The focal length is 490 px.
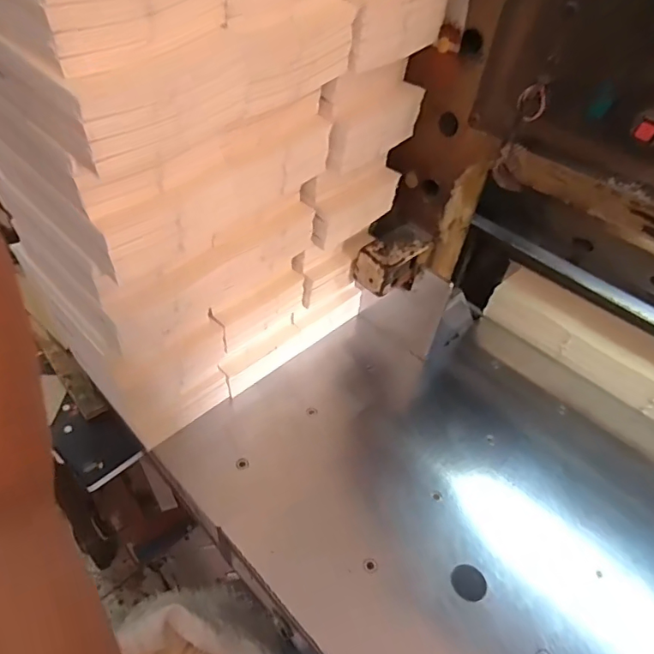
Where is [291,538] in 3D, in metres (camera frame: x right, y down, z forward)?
(-0.049, 0.272, 0.619)

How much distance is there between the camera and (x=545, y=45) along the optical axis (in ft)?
1.627

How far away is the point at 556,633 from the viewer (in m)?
0.561

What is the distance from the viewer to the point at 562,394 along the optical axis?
885 mm

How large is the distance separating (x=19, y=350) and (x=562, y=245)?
2.294ft

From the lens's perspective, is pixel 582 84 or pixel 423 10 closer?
pixel 582 84

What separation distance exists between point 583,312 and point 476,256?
0.197 meters

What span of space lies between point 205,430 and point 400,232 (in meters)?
0.416

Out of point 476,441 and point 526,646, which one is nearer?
point 526,646

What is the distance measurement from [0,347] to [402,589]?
0.512 m

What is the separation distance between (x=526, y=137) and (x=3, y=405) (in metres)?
0.531

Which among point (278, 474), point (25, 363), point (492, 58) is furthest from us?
point (278, 474)

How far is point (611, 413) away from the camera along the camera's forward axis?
0.830m

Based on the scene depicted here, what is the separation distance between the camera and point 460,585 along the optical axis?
59.1 centimetres

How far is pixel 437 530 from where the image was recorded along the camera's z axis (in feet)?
2.084

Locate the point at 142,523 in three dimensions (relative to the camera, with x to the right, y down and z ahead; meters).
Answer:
(-0.403, 0.427, 1.023)

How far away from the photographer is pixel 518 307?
874 mm

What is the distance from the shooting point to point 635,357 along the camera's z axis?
2.548 ft

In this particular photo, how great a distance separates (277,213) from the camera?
59.2cm

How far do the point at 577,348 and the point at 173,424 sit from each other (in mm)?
635

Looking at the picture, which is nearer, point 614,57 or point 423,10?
point 614,57

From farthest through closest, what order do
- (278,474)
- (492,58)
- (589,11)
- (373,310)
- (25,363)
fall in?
(373,310) → (278,474) → (492,58) → (589,11) → (25,363)

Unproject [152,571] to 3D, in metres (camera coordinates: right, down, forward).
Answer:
(-0.464, 0.645, 1.239)
